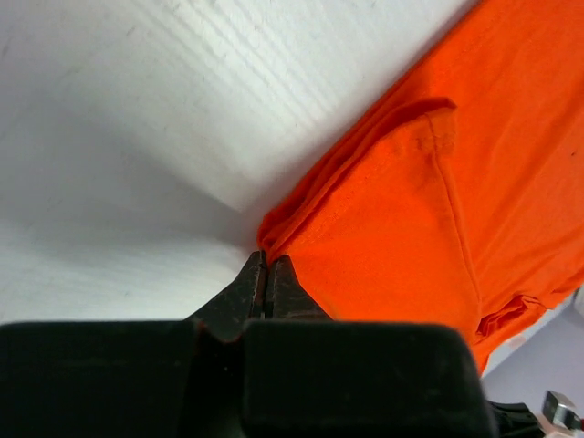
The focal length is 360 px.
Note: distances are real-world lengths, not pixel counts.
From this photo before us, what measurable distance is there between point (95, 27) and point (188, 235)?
74 mm

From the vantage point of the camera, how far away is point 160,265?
14.0 centimetres

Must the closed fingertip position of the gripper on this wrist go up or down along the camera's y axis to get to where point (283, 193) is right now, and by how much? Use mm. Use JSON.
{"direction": "up", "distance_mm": 28}

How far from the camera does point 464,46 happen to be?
0.14 metres

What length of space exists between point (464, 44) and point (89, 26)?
0.423ft

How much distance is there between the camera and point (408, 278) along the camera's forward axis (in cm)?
21.1

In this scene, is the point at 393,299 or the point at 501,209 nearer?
the point at 393,299

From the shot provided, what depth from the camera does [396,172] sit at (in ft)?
0.52

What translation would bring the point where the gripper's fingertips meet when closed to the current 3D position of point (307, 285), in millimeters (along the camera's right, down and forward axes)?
(16, 14, 24)

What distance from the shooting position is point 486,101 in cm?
16.4

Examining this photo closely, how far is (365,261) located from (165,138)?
11.7 cm

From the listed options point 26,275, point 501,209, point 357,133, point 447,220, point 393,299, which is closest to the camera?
point 26,275

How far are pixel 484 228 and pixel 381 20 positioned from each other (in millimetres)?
177

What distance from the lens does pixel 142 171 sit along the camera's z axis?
11.2 cm

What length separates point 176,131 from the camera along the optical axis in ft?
0.36

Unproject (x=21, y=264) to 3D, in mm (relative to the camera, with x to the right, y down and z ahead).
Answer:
(-84, 13, 113)

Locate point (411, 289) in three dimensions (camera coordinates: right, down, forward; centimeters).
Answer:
(7.8, 4.1, 22.0)

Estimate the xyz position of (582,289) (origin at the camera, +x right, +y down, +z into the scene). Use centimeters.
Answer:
(55.1, 12.5, 65.6)

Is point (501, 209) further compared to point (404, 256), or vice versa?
point (501, 209)

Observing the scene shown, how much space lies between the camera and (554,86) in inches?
7.20

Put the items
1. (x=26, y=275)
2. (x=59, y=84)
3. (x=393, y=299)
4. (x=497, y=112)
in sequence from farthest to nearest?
(x=393, y=299) > (x=497, y=112) > (x=26, y=275) > (x=59, y=84)

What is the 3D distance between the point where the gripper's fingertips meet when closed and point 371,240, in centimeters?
5.6

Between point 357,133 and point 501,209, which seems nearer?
point 357,133

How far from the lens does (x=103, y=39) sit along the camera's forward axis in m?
0.09

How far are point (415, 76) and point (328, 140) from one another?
0.04 metres

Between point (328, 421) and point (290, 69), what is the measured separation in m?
0.11

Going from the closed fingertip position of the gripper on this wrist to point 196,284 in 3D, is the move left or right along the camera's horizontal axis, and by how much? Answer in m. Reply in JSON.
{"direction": "left", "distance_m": 0.033}
